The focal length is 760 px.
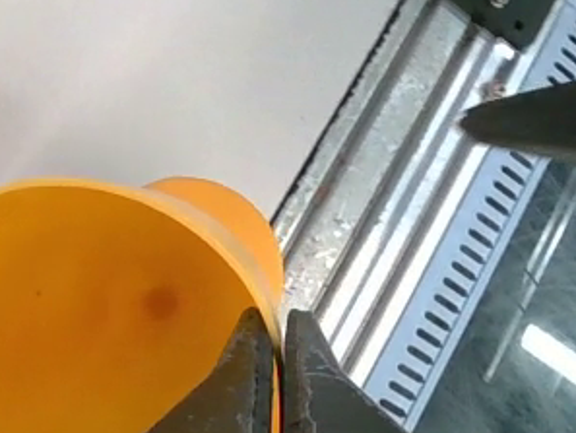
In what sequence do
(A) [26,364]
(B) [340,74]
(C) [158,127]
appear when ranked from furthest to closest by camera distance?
(B) [340,74]
(C) [158,127]
(A) [26,364]

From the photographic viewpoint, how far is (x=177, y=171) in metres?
0.390

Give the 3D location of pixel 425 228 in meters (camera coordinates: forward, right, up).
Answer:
(0.433, 0.079, -0.007)

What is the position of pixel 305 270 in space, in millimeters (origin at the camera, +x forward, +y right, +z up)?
(408, 9, -29)

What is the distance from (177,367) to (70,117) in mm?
224

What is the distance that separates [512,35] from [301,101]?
0.140 m

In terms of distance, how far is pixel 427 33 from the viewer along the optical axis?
0.443 metres

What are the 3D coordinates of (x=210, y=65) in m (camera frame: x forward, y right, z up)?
(0.400, -0.041, 0.079)

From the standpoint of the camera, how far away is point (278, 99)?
0.411 metres

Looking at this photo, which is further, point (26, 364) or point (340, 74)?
point (340, 74)

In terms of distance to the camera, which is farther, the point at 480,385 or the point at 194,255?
the point at 480,385

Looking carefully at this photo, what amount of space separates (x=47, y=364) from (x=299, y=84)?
0.273m

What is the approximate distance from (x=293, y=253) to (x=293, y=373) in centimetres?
30.0

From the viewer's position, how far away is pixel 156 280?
0.597 feet

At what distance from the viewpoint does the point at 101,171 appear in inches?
14.89

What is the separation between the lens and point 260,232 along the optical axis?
0.947 ft

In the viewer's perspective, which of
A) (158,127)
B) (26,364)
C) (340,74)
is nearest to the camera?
(26,364)

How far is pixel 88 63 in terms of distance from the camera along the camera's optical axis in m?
0.379

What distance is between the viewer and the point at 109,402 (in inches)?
6.96

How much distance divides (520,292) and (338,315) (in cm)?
11.8

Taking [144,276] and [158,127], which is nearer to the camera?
[144,276]

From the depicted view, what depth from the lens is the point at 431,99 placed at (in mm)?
441
